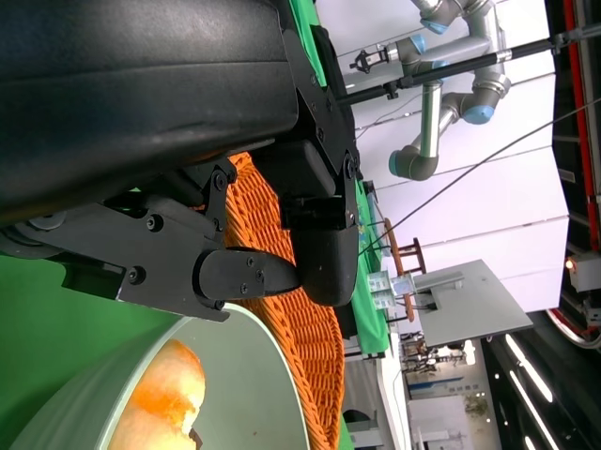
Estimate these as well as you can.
Operator: Please tell me the depth of the surface at [508, 384] as seen from the camera.
Robot: Approx. 511 centimetres
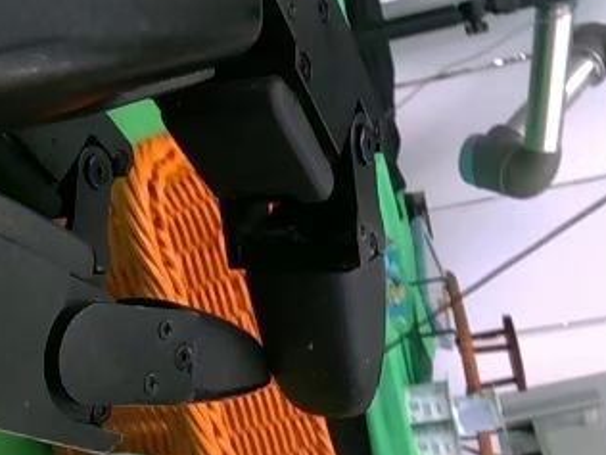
Operator: Please tell me the depth of the surface at [332, 273] as seen from the camera.
Robot: Approx. 15 centimetres
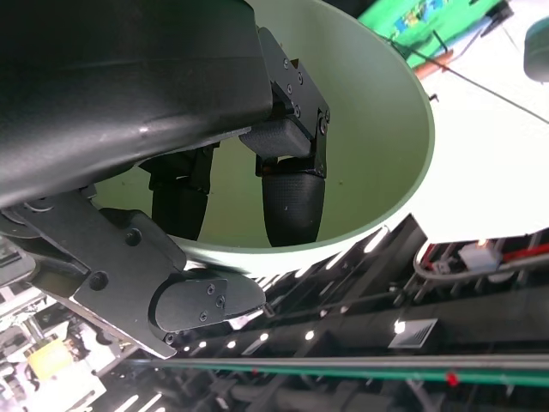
Operator: Please tell me the depth of the surface at [268, 392] as seen from the camera.
Robot: Approx. 470 centimetres
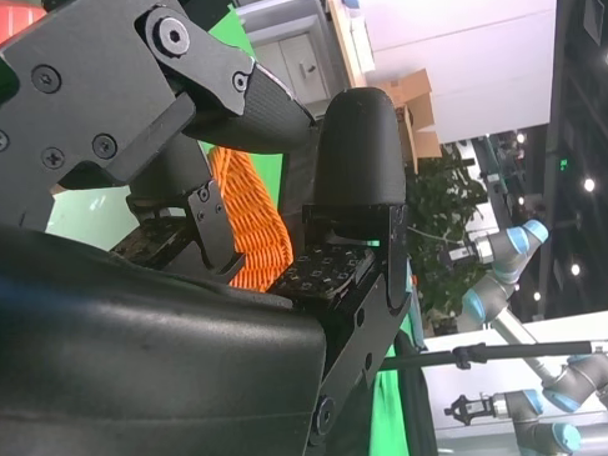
Operator: Please tell me the depth of the surface at [477, 95] as seen from the camera.
Robot: Approx. 258 centimetres
